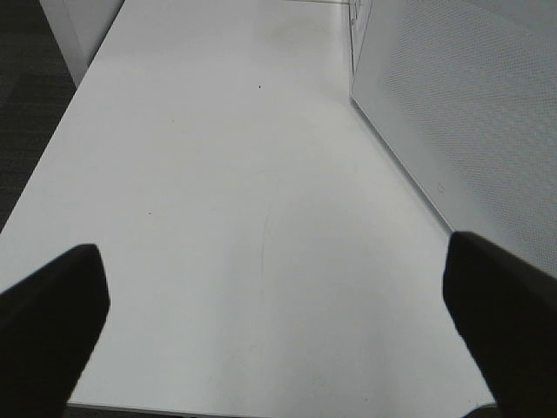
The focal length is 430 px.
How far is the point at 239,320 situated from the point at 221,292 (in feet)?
0.100

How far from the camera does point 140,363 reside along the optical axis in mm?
344

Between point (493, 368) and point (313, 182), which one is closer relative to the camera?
point (493, 368)

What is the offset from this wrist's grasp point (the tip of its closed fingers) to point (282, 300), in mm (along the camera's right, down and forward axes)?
(5, 66, 259)

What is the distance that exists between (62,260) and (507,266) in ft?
0.343

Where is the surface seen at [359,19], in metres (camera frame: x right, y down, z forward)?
(0.103, -0.214, 0.543)

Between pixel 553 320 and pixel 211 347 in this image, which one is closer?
pixel 553 320

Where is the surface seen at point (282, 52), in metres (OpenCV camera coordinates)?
(0.008, -0.192, 0.603)

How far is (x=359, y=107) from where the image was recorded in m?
0.526

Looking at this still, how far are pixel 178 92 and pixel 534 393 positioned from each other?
0.518m

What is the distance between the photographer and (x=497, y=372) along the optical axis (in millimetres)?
101

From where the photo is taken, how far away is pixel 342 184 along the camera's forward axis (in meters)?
0.462

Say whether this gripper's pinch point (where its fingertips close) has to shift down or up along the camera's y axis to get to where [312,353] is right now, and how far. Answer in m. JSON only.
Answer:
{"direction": "down", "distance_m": 0.102}

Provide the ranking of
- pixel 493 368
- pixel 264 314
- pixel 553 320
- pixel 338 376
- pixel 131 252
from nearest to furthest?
pixel 553 320, pixel 493 368, pixel 338 376, pixel 264 314, pixel 131 252

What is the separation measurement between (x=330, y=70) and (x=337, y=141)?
13.1 cm

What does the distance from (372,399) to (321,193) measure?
7.86 inches

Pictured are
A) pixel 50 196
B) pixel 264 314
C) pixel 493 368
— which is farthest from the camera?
pixel 50 196

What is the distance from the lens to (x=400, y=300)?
384 millimetres

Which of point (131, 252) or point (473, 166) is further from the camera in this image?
point (131, 252)

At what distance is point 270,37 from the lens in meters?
0.625

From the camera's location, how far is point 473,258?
0.108 metres

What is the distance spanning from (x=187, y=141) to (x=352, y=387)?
0.306m

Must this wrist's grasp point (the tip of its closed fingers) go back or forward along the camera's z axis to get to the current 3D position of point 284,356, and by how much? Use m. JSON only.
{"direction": "forward", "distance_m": 0.230}

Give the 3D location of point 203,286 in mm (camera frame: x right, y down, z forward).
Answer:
(-66, 86, 386)

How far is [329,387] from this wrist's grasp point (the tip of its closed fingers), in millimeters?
252

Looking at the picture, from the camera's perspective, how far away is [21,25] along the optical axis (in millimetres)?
1825

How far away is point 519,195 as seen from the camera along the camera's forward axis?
32.6 centimetres
